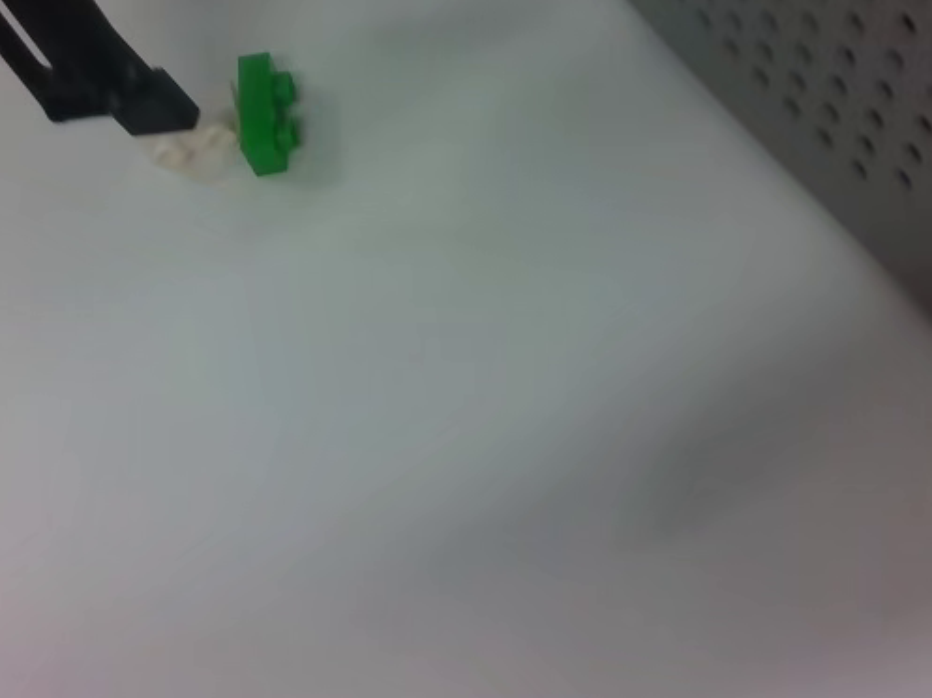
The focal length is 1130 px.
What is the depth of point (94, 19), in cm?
23.7
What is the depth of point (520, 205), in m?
0.302
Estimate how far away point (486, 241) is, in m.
0.300
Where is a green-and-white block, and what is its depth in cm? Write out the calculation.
Pixel: (250, 128)
Opposite edges: (188, 176), (296, 88)
Apparent size = sqrt((296 - 188)**2 + (176 - 88)**2) = 139 px
Physical size ~ 4.1 cm
Distance = focal length * physical size / apparent size = 1130 * 4.1 / 139 = 33.3 cm
